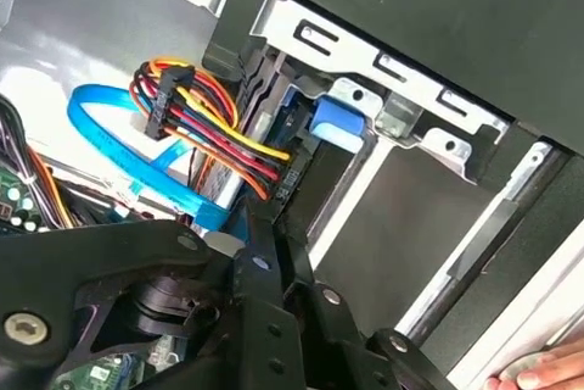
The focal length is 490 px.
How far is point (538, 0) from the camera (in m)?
0.124
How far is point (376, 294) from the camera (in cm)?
23.8
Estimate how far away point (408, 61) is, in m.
0.134
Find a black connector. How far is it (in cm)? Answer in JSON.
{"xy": [175, 77], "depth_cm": 15.5}
